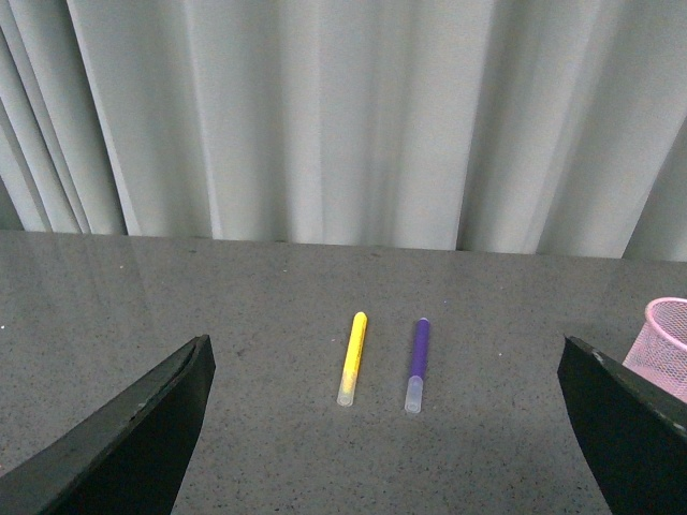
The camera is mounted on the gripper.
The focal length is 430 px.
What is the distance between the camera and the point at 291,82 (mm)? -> 559
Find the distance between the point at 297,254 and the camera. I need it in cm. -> 66
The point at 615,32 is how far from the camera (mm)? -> 531
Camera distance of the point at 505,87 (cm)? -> 57
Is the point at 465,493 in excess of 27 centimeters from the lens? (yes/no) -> Yes
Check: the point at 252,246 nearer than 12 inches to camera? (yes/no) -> No
